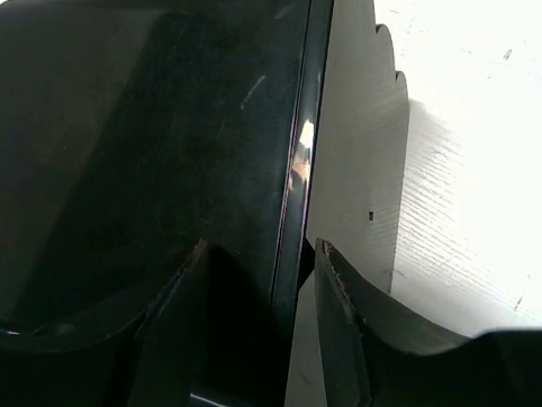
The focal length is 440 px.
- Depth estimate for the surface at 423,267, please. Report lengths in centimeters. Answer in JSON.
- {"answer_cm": 29.5}
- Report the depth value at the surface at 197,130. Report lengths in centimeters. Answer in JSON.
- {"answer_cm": 16.3}
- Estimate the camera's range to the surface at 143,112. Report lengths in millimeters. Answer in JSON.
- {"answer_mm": 175}
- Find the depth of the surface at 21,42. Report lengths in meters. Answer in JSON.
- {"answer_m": 0.211}
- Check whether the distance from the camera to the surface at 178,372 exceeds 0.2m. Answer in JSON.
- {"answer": false}
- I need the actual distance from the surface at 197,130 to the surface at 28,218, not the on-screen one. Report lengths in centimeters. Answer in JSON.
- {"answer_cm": 8.9}
